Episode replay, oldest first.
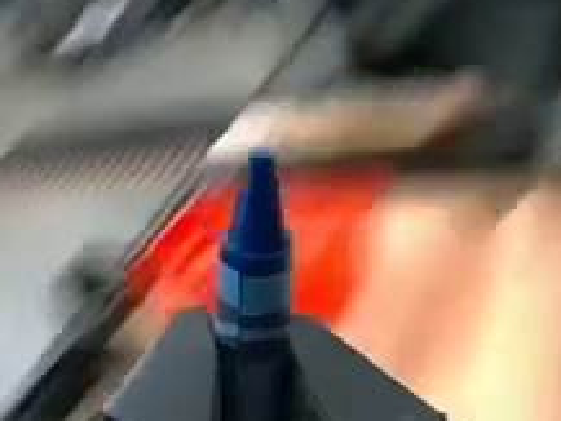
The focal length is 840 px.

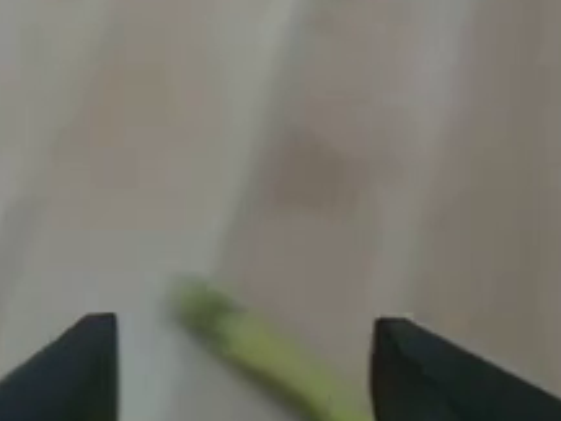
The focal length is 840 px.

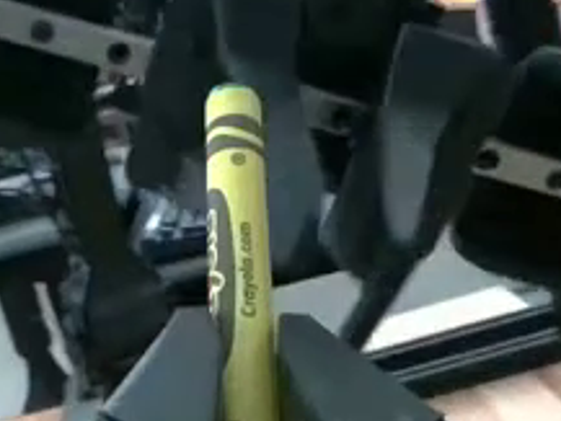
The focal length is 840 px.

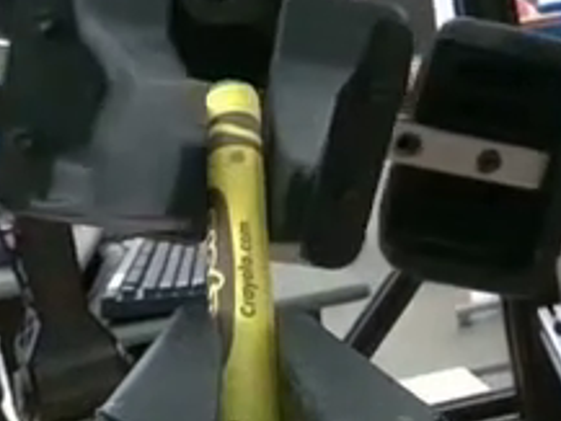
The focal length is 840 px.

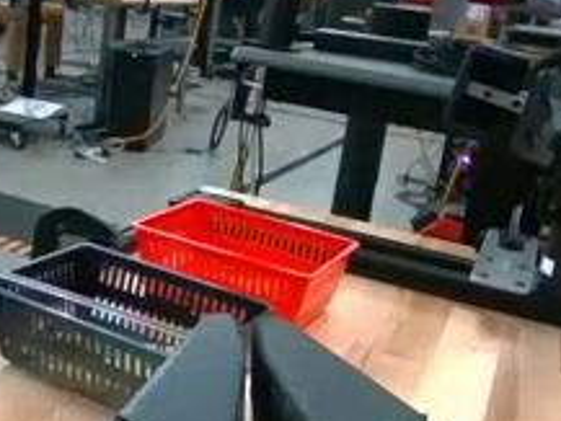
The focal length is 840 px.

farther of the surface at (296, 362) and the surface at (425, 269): The surface at (425, 269)
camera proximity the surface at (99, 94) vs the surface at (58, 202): The surface at (58, 202)
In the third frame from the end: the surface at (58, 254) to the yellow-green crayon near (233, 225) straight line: 0.89 metres
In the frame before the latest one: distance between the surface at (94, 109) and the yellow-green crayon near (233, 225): 0.07 metres
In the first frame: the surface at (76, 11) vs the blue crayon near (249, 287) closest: The blue crayon near (249, 287)
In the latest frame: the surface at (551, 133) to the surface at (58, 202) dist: 3.16 metres
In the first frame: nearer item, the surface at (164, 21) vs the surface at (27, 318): The surface at (27, 318)
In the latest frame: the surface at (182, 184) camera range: 4.06 metres
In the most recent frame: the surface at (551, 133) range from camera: 0.56 metres
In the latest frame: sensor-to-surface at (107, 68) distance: 4.57 metres
